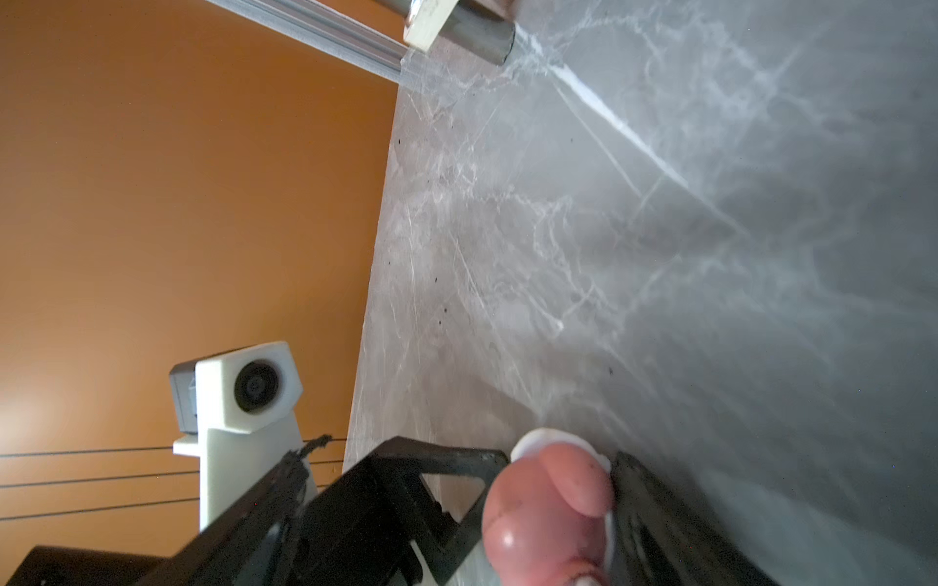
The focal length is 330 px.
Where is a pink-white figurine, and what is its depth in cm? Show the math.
Location: (548, 507)
Edge pixels: (484, 507), (613, 507)
Size in pixels = 613 − 484 = 129 px
Real size ≈ 3.7 cm
Distance = focal length × real size / size in pixels = 330 × 3.7 / 129 = 9.5 cm
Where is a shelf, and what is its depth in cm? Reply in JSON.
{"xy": [426, 25], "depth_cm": 18.8}
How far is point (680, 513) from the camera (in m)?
0.069
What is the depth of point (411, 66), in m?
0.480
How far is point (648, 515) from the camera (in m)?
0.076
